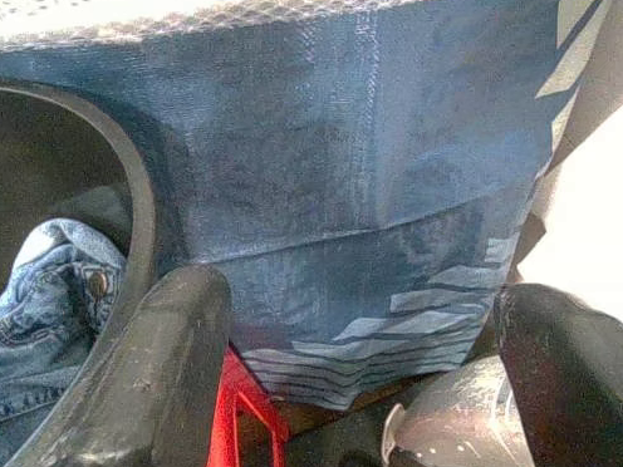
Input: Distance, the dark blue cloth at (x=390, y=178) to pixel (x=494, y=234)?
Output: ~19.0 cm
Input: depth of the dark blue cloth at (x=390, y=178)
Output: ~44.0 cm
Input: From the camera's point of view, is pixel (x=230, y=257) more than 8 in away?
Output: yes
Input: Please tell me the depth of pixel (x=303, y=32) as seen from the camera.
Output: ~31.7 cm
